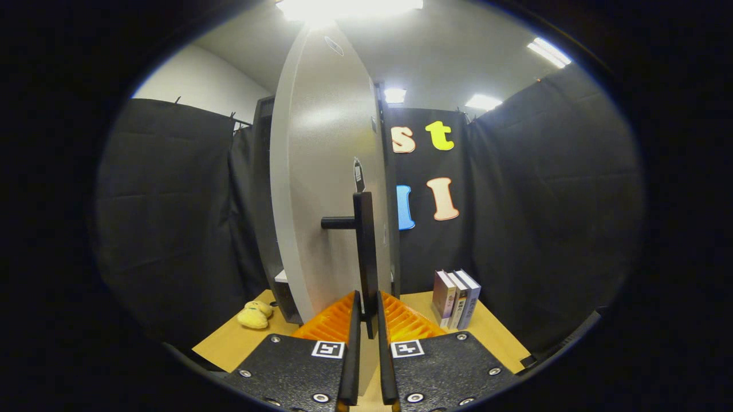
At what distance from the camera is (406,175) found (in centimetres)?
115.9

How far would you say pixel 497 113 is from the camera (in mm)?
757

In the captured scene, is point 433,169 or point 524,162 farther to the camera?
point 433,169

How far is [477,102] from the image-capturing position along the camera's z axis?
6.799ft

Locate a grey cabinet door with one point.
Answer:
(327, 189)

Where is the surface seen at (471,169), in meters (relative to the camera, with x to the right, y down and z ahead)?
(0.684, -0.346, 1.112)

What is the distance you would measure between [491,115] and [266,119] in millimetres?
1190

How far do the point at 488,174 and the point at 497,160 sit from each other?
12.2 cm

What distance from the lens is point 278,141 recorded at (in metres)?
0.096

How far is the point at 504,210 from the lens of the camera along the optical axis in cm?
83.8

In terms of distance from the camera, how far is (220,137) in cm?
91.6

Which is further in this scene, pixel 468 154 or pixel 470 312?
pixel 468 154

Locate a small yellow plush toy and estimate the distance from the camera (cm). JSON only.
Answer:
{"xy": [255, 315], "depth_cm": 53.4}

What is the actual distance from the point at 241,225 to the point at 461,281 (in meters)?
1.245

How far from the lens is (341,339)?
0.076m

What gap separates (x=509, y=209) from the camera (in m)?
0.798

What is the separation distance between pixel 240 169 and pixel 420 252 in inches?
54.10

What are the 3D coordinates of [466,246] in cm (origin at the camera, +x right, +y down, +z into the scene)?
(62.9, 25.2, 110.4)

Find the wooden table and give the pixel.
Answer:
(228,343)

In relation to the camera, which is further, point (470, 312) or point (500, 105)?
point (500, 105)
